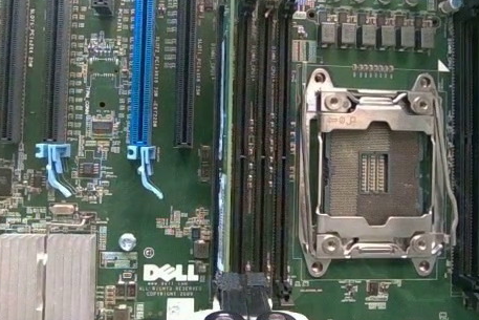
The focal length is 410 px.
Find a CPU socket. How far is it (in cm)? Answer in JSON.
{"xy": [382, 190], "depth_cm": 20.9}
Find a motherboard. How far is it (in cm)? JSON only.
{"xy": [170, 88], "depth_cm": 20.5}
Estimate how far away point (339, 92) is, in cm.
20.7
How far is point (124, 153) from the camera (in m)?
0.20
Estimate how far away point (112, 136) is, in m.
0.20
